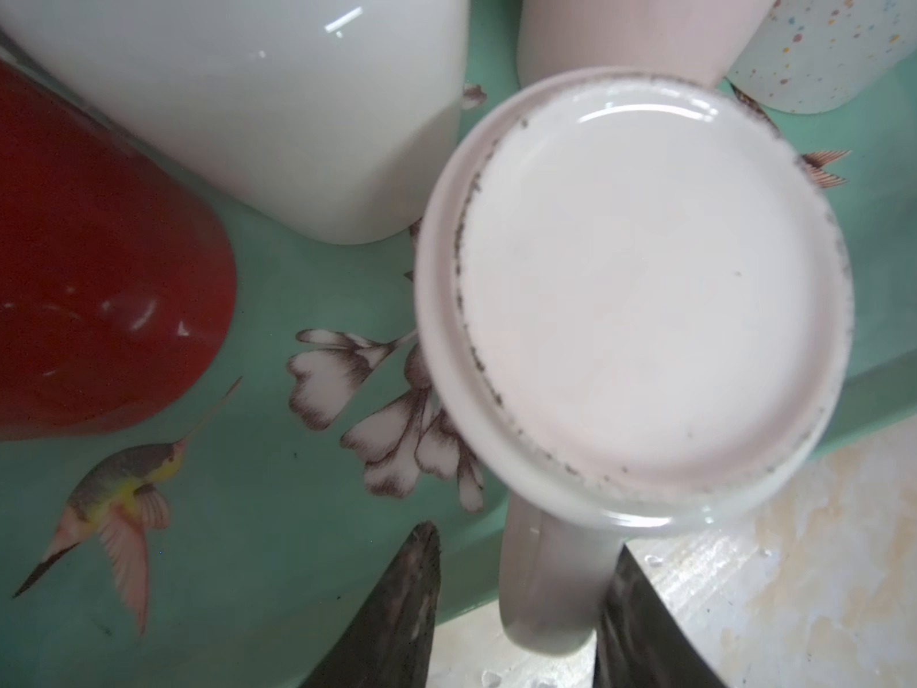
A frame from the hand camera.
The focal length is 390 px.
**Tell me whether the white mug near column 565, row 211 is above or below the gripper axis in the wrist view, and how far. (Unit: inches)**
3 inches up

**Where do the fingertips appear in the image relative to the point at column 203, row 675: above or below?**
above

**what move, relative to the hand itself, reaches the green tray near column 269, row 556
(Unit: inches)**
3 inches left / 1 inch down / 1 inch forward

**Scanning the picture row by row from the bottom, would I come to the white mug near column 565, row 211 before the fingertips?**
no

